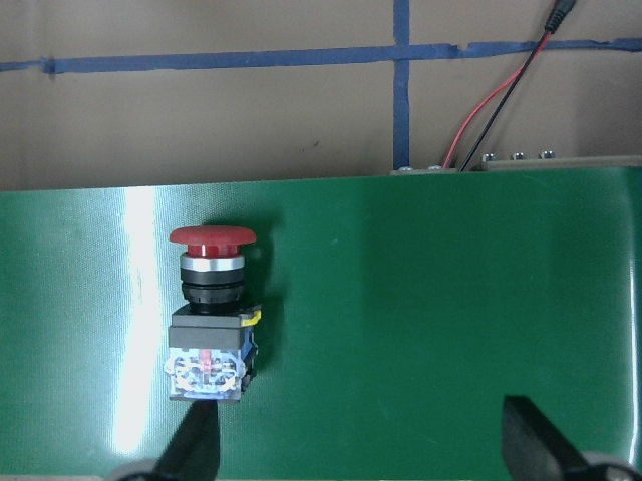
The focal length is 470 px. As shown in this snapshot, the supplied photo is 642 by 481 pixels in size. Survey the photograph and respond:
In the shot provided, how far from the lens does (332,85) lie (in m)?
0.30

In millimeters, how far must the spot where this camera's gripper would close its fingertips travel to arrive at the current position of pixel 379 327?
73

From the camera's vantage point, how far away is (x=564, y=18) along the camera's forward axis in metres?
0.29

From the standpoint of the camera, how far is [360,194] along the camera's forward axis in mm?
229

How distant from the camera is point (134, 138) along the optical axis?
31.1cm

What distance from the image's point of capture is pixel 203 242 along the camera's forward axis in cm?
21.5

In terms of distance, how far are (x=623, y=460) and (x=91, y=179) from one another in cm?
34.5

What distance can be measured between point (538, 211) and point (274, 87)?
179 millimetres

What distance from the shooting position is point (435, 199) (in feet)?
0.74

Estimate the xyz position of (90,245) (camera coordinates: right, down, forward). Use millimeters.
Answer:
(-119, 2, 239)

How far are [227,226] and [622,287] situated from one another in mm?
192

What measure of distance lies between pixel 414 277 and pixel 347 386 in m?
0.06

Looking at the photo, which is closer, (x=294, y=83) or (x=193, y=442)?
(x=193, y=442)

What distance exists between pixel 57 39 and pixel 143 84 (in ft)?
0.23

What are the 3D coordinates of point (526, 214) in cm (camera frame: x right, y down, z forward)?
(9.8, -1.2, 22.5)

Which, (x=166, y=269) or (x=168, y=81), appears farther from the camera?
(x=168, y=81)

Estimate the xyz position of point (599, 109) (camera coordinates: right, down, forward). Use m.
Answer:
(0.172, -0.082, 0.290)

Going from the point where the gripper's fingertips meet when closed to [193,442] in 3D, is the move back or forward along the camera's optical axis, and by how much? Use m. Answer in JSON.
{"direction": "back", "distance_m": 0.041}

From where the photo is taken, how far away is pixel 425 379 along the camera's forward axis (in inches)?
8.98

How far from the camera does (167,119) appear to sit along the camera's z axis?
30.9 centimetres

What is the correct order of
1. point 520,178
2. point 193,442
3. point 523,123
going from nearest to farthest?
1. point 193,442
2. point 520,178
3. point 523,123

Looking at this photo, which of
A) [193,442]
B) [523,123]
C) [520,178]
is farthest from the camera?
[523,123]

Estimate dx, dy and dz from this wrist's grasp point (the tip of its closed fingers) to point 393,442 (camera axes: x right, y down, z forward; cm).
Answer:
(2.3, 4.1, 6.9)

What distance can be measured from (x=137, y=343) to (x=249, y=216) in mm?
86

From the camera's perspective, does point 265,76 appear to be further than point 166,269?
Yes

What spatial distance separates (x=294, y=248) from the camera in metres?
0.23

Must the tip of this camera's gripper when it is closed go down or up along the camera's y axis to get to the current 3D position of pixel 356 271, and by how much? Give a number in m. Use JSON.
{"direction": "up", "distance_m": 0.043}
